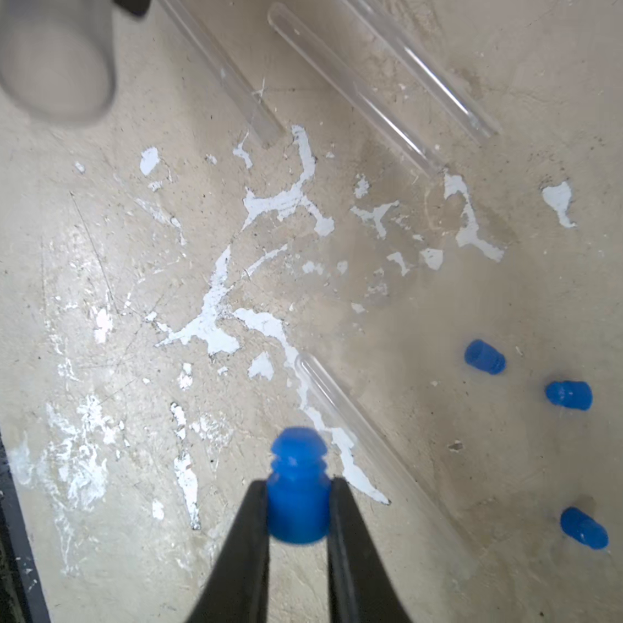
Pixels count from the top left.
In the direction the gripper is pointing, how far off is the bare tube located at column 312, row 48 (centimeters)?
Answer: ~23.1 cm
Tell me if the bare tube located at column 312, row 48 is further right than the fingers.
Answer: yes
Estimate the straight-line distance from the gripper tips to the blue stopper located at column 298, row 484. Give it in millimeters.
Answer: ~15 mm
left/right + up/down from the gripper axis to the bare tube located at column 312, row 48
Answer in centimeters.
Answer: right by 1.0 cm, up by 11.3 cm
